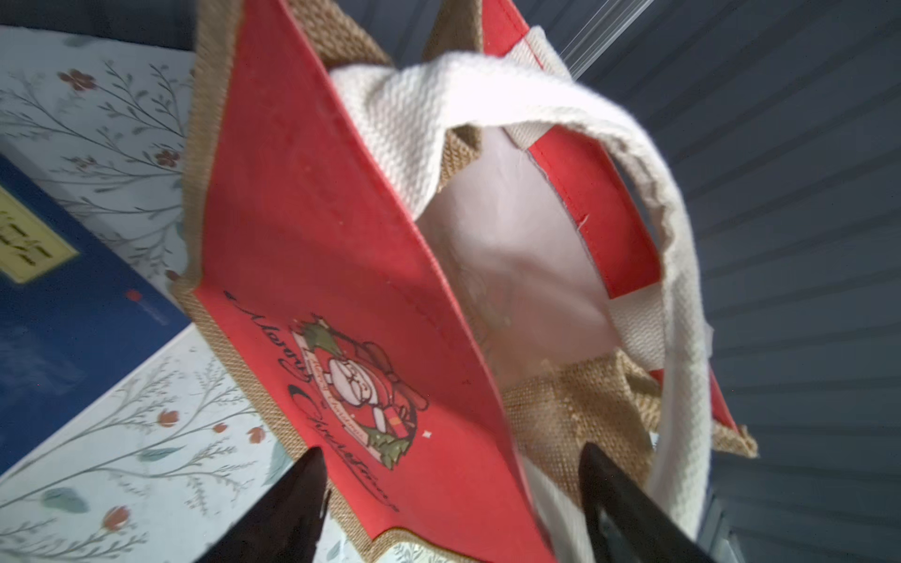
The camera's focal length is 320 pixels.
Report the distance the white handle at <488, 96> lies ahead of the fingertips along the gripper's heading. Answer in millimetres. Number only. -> 30
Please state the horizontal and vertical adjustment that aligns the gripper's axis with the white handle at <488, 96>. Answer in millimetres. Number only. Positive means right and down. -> [10, -91]
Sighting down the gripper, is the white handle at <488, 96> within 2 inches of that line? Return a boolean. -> false
